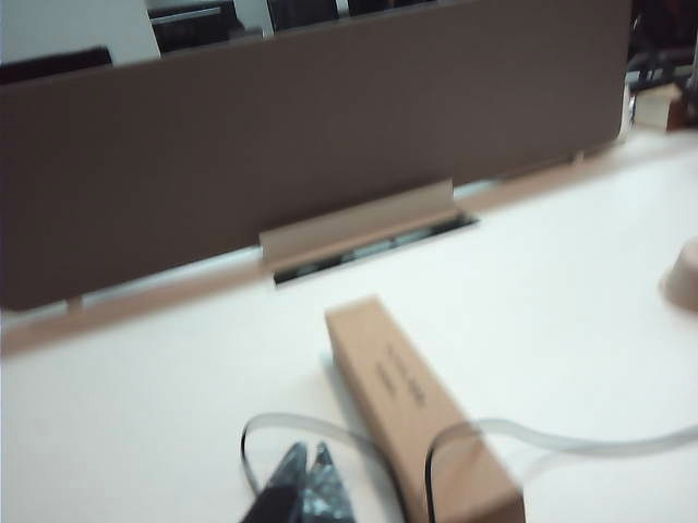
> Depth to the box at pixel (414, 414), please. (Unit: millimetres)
407 mm
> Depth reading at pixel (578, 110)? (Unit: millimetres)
1017 mm
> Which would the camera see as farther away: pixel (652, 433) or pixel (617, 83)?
pixel (617, 83)
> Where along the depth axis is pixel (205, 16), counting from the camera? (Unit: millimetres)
3436 mm
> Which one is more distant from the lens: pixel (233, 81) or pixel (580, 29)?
pixel (580, 29)
